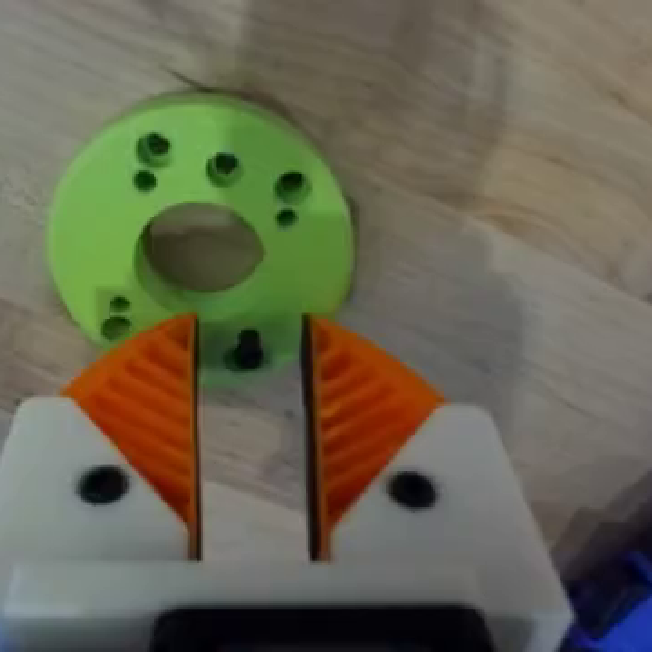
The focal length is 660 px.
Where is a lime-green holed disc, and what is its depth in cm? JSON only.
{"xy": [198, 151], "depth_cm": 17.3}
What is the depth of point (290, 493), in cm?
26.3
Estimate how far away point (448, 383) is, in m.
0.236
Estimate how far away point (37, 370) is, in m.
0.233
